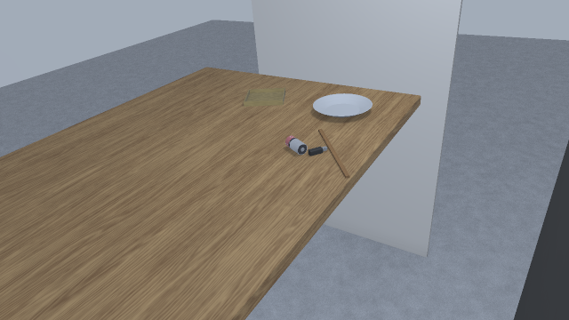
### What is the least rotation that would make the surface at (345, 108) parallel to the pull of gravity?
89 deg.

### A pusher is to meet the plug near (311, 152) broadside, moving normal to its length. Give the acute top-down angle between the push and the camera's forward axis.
22 deg.

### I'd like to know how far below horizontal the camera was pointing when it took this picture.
30 deg.

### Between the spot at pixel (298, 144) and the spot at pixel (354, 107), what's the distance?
28.1 centimetres.

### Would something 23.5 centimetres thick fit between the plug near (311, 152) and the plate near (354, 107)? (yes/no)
No.

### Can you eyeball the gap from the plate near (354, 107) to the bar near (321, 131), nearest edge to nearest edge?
5.1 centimetres.

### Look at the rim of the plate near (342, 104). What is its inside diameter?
14.9 centimetres.

